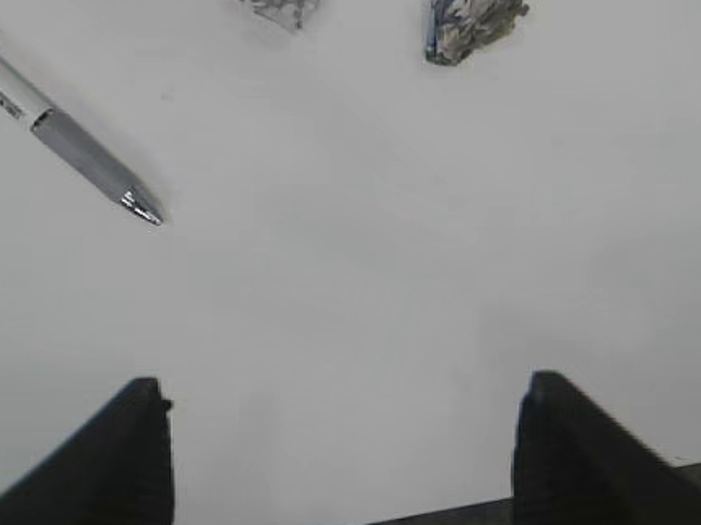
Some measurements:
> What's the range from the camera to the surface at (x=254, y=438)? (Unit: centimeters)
31.5 centimeters
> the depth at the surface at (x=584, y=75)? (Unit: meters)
0.296 meters
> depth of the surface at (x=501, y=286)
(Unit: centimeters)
30.8 centimeters
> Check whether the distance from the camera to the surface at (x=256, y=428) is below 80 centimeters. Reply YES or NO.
YES
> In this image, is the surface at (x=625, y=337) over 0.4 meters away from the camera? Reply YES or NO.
NO
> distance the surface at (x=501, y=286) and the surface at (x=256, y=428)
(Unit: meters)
0.110 meters
